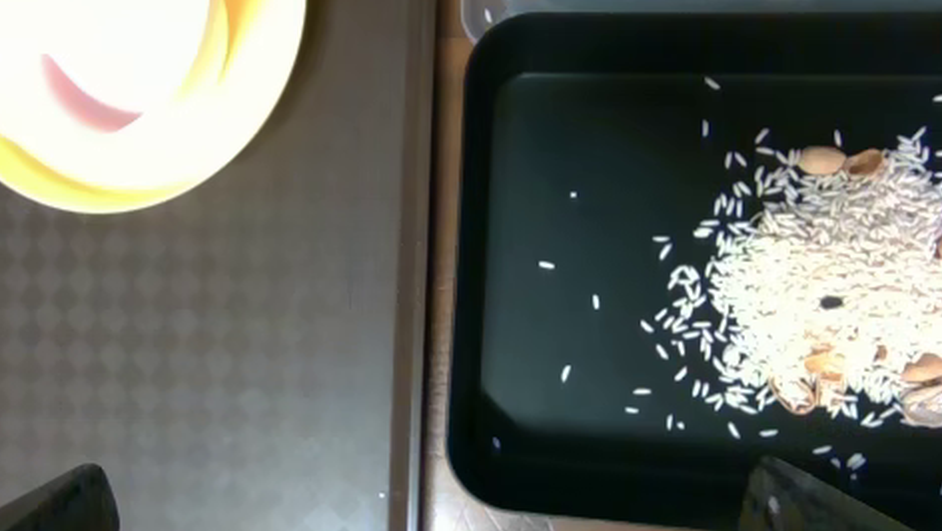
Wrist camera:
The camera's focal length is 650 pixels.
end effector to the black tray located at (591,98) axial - 212 mm.
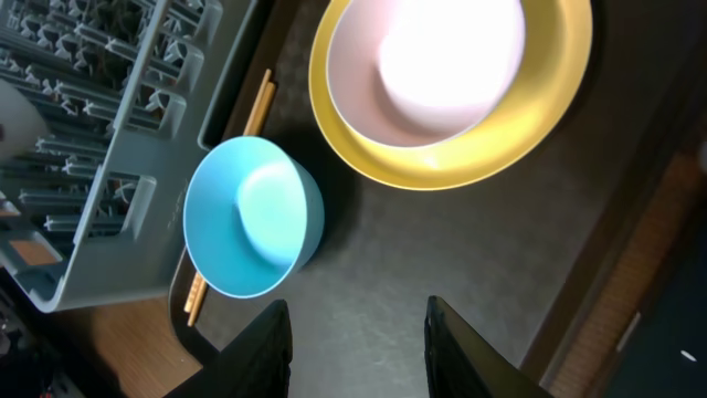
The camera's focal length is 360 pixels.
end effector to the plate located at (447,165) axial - 159 mm.
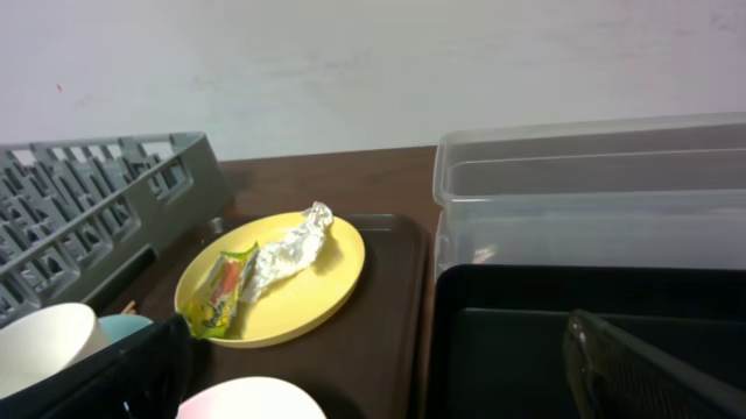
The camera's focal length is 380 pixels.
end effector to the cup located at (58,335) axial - 124 mm.
